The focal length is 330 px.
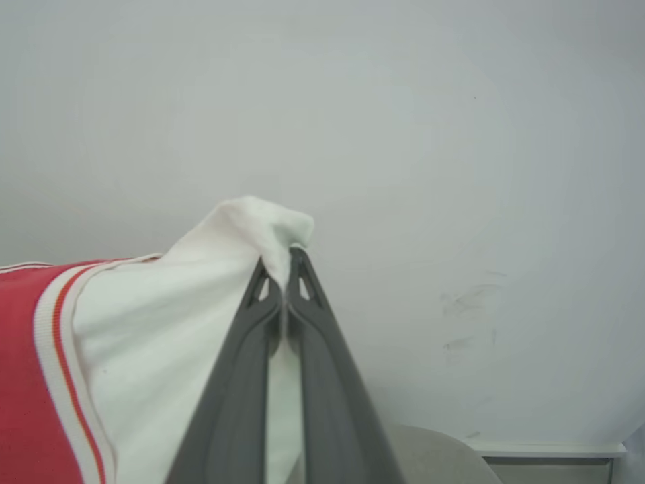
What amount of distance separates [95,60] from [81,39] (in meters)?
0.02

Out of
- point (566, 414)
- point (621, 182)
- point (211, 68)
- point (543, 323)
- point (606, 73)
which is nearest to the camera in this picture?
point (211, 68)

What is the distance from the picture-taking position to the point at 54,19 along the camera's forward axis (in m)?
0.29

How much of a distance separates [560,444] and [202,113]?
0.98 metres

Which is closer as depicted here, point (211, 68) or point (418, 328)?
point (211, 68)

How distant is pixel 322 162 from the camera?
404mm

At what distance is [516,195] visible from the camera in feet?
1.52

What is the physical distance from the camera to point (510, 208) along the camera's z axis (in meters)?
0.47

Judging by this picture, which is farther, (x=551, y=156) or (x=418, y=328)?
(x=418, y=328)

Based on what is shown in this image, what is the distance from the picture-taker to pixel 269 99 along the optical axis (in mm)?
361

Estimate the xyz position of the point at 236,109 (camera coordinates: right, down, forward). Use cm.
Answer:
(-9.8, -15.1, 36.0)

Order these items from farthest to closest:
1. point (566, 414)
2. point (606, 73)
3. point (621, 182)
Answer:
point (566, 414), point (621, 182), point (606, 73)

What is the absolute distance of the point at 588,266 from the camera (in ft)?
1.78

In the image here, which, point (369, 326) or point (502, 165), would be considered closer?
point (502, 165)

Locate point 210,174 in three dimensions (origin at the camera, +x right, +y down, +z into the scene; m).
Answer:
(-0.138, -0.084, 0.389)

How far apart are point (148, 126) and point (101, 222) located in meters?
0.15

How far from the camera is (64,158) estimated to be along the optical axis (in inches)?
13.84

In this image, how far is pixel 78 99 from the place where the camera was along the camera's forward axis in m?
0.33

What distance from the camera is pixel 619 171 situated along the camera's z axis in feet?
1.54

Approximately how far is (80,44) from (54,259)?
0.29m

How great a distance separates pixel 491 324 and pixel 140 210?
0.57 metres

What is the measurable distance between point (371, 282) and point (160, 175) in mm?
328

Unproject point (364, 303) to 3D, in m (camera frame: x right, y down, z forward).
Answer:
(0.063, 0.095, 0.519)
